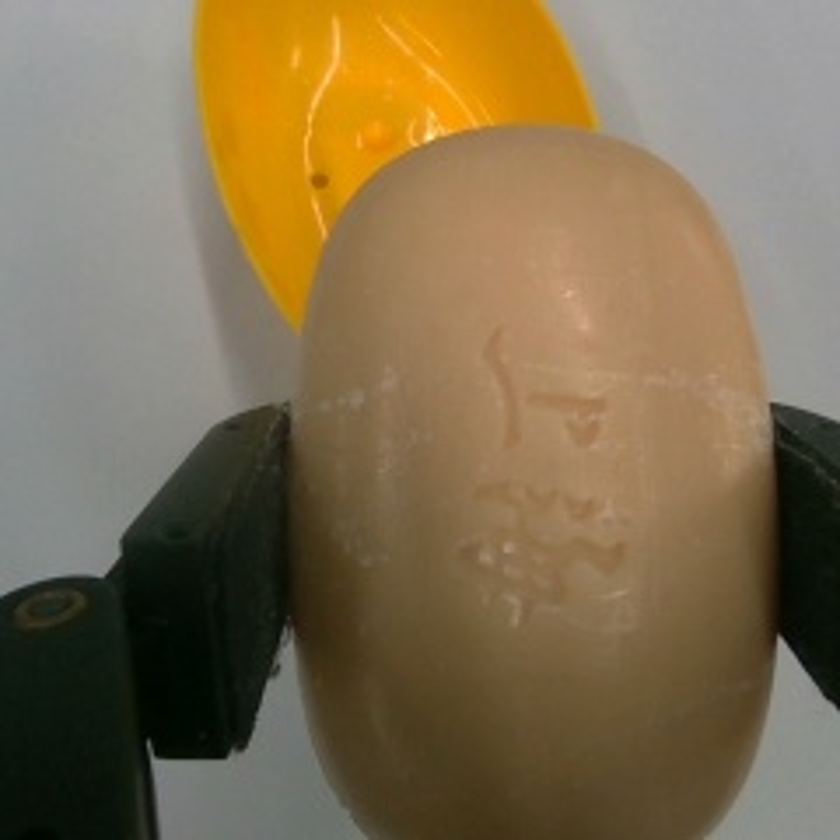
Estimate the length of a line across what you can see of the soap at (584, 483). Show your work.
Real size ≈ 5.2 cm
Endpoints: (292, 483), (771, 483)
Size in the image = 771 - 292 = 479 px
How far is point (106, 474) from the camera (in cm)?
18.6
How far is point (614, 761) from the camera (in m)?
0.074
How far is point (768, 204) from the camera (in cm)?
21.2
